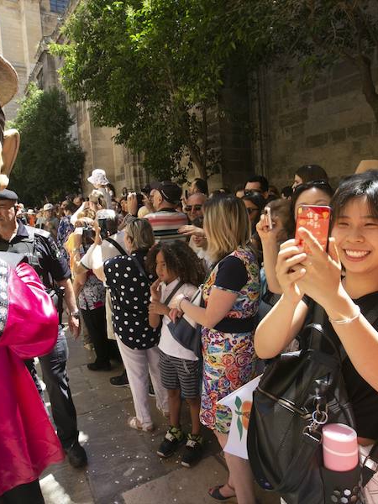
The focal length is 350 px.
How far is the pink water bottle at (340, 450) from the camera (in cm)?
105.5
